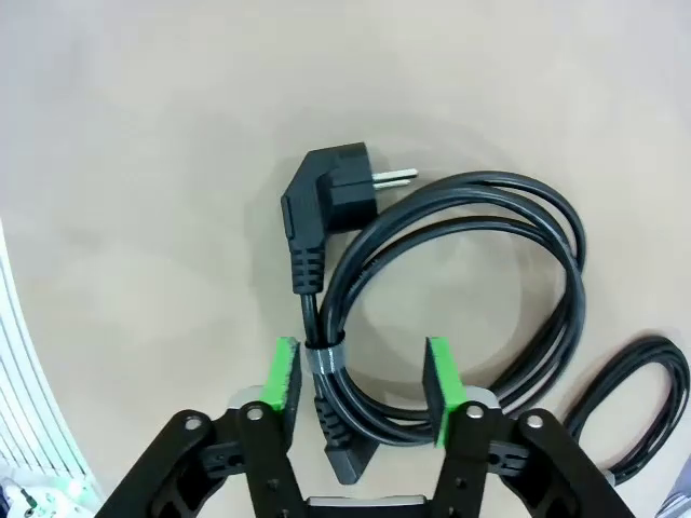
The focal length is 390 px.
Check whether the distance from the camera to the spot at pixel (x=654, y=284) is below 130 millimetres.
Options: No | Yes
No
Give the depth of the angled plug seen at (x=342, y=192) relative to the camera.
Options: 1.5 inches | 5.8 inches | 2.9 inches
5.8 inches
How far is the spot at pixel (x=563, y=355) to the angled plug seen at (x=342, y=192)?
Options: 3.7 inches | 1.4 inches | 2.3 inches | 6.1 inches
6.1 inches
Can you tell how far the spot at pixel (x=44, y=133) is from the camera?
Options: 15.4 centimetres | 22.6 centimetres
15.4 centimetres
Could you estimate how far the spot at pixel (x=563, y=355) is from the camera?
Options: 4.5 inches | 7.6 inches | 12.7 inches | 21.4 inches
7.6 inches
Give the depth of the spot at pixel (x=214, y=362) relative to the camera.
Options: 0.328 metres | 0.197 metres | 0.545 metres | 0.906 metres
0.197 metres
